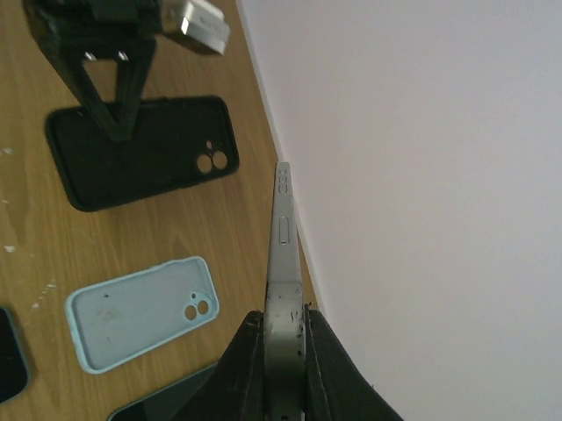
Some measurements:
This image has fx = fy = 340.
(1) What's the distance to the point at 186,313 from the camera position in inches?
Solution: 14.9
(2) What's the additional depth of the point at 213,67 compared with the point at 464,217 in inches?
Solution: 3.5
(3) What's the straight distance from the point at 186,313 over to the point at 313,82 in inches?
Solution: 15.9
(4) Looking at this photo, is the point at 42,30 farther from the camera than the point at 313,82?
Solution: No
(5) In this picture, how far from the camera is the point at 119,280 in inches?
Solution: 13.1
(6) What is the distance between the point at 213,67 and the point at 42,30, measured point to point in inches?
Solution: 13.2
